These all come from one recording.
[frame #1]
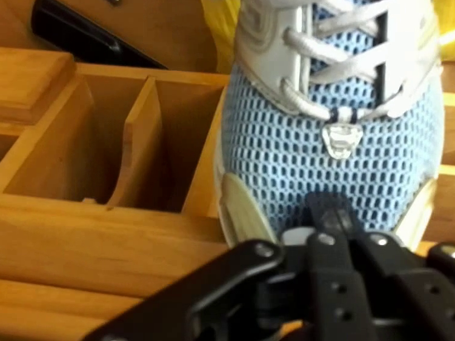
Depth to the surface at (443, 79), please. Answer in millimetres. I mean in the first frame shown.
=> 524 millimeters
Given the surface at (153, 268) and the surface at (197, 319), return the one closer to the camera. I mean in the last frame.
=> the surface at (197, 319)
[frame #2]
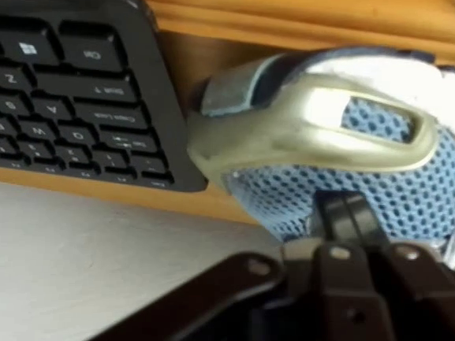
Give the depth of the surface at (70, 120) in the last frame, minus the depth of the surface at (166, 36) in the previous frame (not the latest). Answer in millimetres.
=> -299 millimeters
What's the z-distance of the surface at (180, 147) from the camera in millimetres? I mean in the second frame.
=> 252 millimeters
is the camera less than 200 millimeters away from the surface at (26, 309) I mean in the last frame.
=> no
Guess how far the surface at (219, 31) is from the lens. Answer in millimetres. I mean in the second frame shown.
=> 211 millimeters
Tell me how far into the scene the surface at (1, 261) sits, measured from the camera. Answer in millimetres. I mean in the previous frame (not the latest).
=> 230 millimeters
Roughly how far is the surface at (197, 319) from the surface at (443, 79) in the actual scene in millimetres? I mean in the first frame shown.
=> 523 millimeters
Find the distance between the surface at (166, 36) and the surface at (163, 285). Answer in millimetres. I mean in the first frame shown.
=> 399 millimeters
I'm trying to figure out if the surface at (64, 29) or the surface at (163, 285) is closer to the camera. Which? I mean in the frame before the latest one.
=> the surface at (163, 285)
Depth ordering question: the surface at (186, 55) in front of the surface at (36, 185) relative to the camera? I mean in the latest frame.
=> yes
